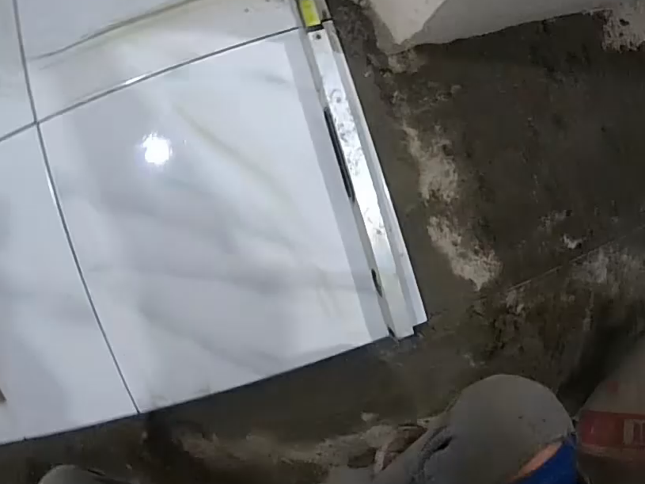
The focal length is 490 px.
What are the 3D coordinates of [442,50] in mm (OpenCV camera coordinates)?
(157, -250, 594)

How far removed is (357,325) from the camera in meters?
0.62

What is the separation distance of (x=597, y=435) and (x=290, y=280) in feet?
1.72

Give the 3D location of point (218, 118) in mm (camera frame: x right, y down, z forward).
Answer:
(-126, -148, 569)

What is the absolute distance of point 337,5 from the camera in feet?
1.85

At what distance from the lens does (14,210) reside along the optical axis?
0.55m

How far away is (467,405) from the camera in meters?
0.39

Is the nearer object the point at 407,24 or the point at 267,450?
the point at 407,24

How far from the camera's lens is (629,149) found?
0.64m

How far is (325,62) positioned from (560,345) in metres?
0.51

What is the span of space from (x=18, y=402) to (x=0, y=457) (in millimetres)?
146

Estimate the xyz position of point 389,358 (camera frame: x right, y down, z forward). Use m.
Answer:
(0.089, 0.155, 0.637)

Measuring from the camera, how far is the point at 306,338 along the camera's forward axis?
61.5cm

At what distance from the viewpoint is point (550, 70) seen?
601mm

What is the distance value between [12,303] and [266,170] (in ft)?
1.29

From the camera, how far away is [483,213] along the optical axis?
2.047ft

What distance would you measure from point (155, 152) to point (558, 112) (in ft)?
1.77

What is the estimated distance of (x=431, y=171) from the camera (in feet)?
2.01

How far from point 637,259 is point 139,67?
0.78 metres
